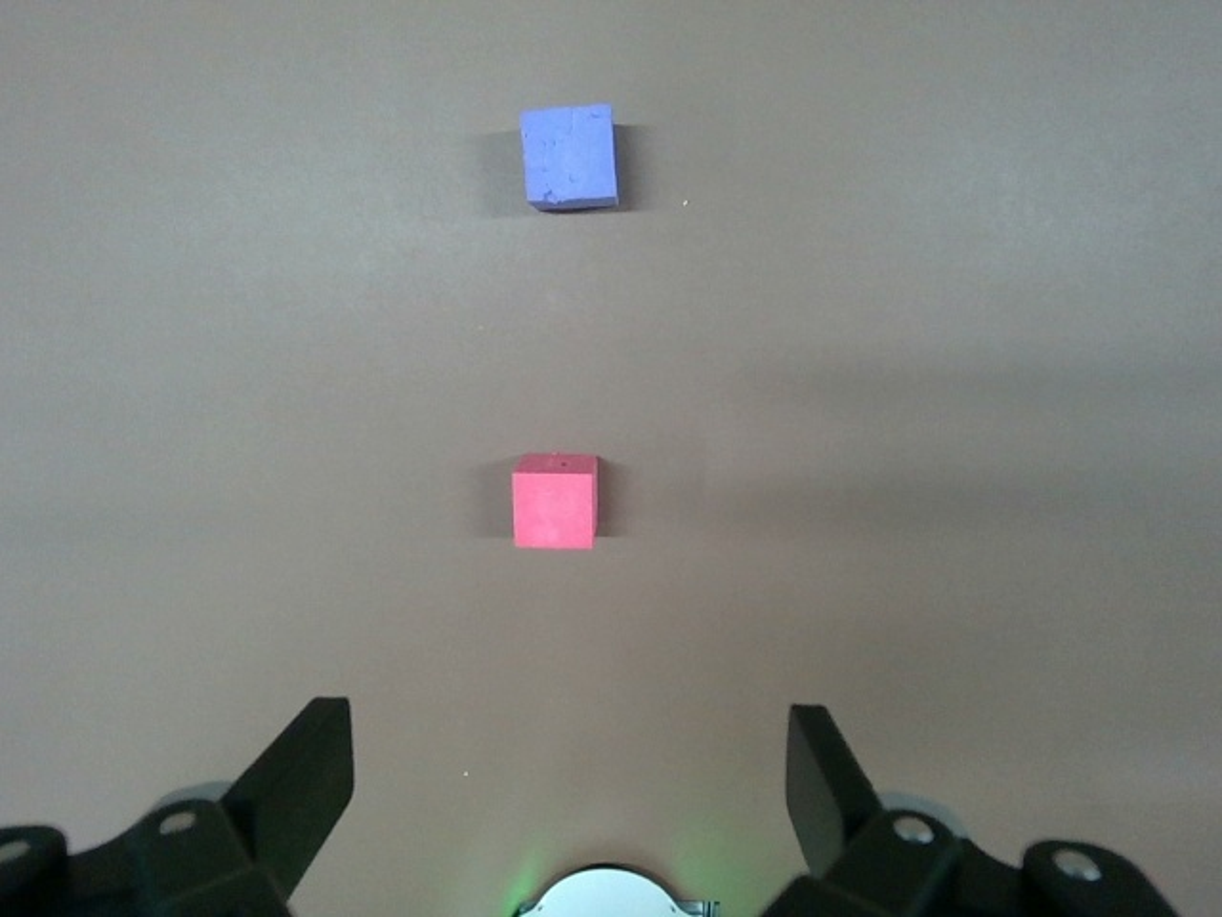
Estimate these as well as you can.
For the bluish-purple cube at (x=566, y=142), the width is 6.0 centimetres.
